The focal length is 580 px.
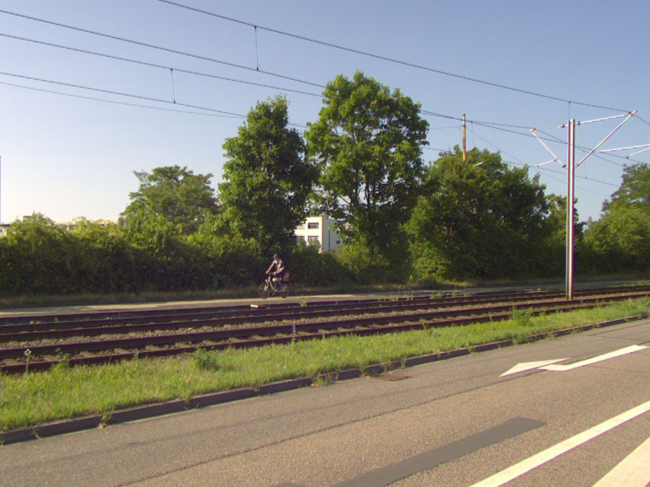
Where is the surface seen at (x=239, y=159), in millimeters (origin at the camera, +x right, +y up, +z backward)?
(-4076, 3857, -27268)

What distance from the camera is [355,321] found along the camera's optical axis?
50.0 feet

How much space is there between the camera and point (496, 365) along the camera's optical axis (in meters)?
9.15

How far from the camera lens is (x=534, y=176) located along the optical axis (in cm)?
4457

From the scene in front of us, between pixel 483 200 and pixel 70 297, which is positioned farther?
pixel 483 200

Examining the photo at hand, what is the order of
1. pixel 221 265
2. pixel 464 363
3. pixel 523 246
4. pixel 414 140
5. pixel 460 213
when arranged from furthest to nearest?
pixel 523 246 → pixel 460 213 → pixel 414 140 → pixel 221 265 → pixel 464 363

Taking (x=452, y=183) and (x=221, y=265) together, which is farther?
(x=452, y=183)

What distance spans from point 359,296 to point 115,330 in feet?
46.8

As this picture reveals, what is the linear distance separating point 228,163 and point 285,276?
605 centimetres

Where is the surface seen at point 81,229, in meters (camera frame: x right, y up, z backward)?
(-9.52, 0.57, -21.50)

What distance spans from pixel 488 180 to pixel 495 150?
5375 mm

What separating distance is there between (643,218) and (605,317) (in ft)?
171

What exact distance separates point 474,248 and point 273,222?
17913 mm

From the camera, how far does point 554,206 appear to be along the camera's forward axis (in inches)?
1824

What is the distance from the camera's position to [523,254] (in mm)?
45311

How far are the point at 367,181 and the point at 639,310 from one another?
1969 cm

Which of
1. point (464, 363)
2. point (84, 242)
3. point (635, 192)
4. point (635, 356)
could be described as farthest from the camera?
point (635, 192)

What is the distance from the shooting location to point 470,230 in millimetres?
40151

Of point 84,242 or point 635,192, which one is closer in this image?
point 84,242

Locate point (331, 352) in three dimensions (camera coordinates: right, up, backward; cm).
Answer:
(8, -155, -863)

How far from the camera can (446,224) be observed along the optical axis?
1519 inches

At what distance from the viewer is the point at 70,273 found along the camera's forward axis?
20.7 meters

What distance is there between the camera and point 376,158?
32.1 metres
